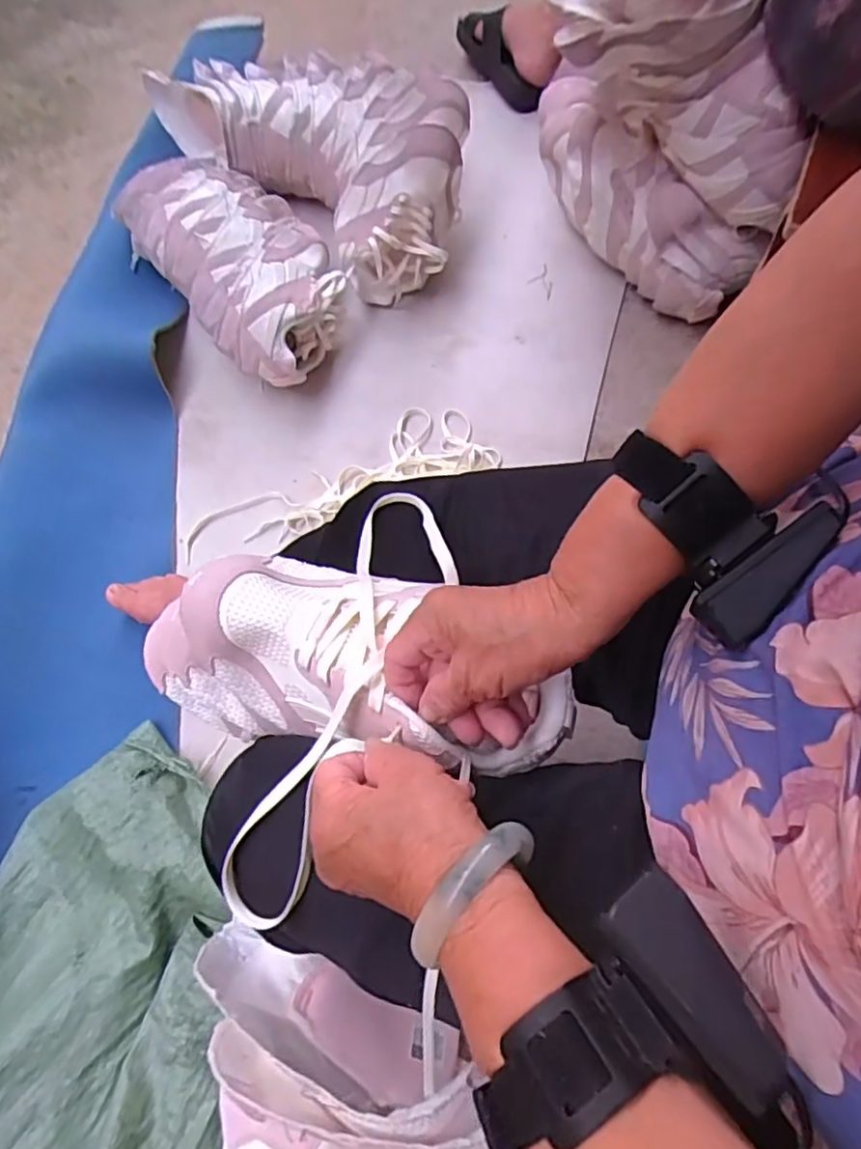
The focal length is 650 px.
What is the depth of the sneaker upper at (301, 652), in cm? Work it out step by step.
Endpoints: (143, 644), (576, 706)
Real size ≈ 26.9 cm
Size in pixels = √((576 - 143)² + (706 - 644)²) = 437 px
Distance = focal length · real size / size in pixels = 650 · 26.9 / 437 = 40.0 cm
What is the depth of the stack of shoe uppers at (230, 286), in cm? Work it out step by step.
Endpoints: (151, 165), (325, 358)
Real size ≈ 34.3 cm
Size in pixels = √((325 - 151)² + (358 - 165)²) = 260 px
Distance = focal length · real size / size in pixels = 650 · 34.3 / 260 = 85.7 cm
